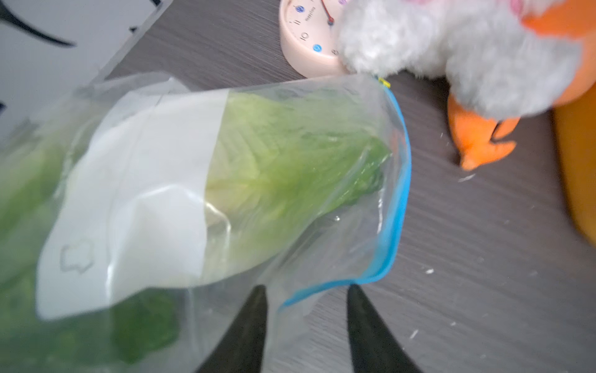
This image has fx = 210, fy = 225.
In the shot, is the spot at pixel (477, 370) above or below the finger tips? below
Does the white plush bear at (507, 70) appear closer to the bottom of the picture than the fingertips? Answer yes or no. no
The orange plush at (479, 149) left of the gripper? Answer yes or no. no
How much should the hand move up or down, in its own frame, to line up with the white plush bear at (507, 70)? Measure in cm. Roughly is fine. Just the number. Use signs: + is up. 9
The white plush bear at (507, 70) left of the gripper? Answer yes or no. no
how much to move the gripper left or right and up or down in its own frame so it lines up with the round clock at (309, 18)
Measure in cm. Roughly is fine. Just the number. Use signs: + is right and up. 1, 13
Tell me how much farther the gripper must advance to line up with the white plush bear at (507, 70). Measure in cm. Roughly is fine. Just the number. 11
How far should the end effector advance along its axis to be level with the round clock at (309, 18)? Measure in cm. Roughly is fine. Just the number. 21
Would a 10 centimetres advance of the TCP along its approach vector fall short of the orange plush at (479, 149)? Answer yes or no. yes
